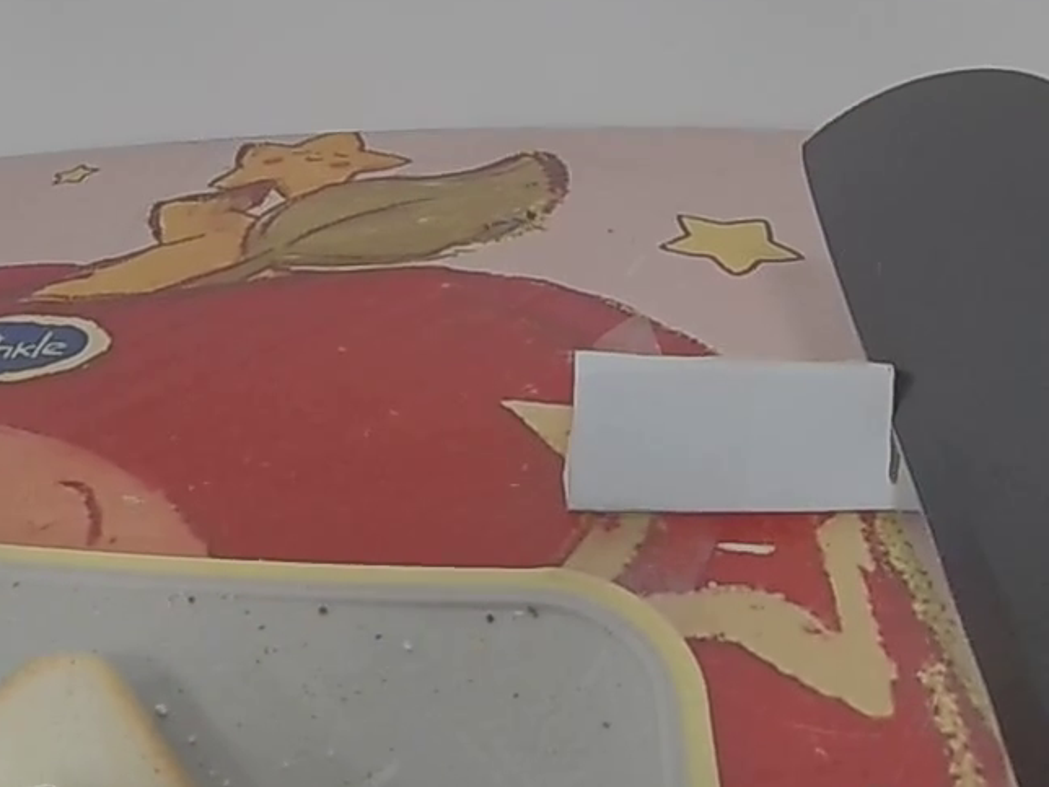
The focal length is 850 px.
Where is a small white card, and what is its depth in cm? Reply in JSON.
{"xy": [668, 432], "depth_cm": 14.8}
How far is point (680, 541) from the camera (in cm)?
15.0
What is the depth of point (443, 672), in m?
0.128
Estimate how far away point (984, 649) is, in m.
0.115
